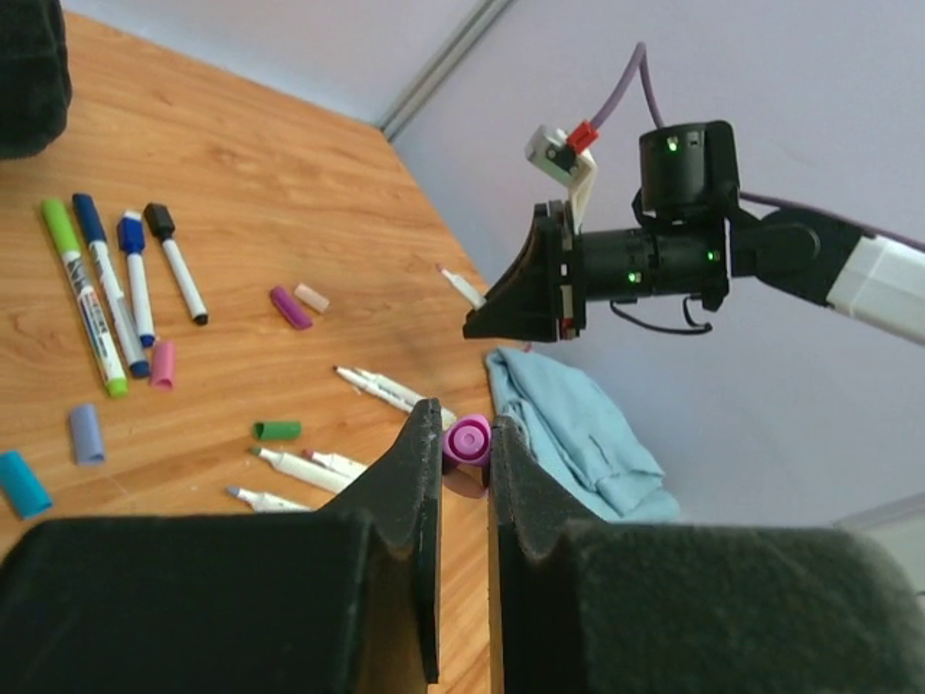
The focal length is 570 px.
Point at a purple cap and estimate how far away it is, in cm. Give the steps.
Position in the image: (284, 302)
Edge pixels: (273, 288), (305, 327)
Span in pixels = √((305 − 273)² + (327 − 288)²) = 50 px
Physical span ≈ 4.1 cm
Distance = focal length × physical span ÷ span in pixels = 570 × 4.1 ÷ 50 = 46.7 cm
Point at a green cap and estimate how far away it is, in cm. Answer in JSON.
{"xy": [52, 208], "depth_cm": 34.8}
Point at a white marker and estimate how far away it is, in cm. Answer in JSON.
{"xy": [268, 499], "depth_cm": 33.7}
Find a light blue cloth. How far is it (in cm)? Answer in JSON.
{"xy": [580, 434], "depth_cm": 65.0}
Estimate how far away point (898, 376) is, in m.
0.653
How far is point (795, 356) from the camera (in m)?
0.703
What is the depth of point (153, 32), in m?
0.573
